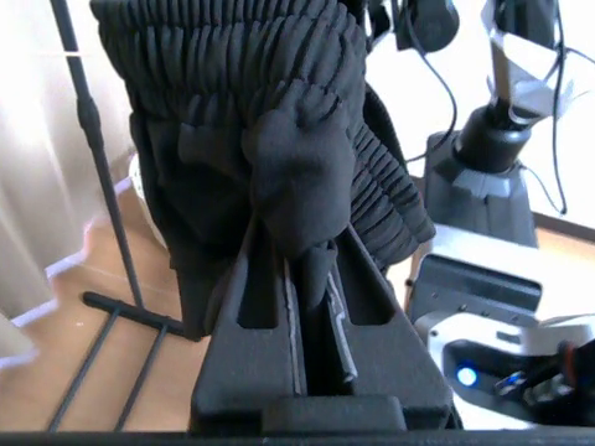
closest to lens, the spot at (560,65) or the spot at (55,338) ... the spot at (560,65)
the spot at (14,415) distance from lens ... 1020 mm
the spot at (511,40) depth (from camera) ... 452 mm
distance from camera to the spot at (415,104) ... 1464 mm
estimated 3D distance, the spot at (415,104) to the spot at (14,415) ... 1565 mm
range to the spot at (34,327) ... 1173 mm
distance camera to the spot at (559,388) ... 407 mm
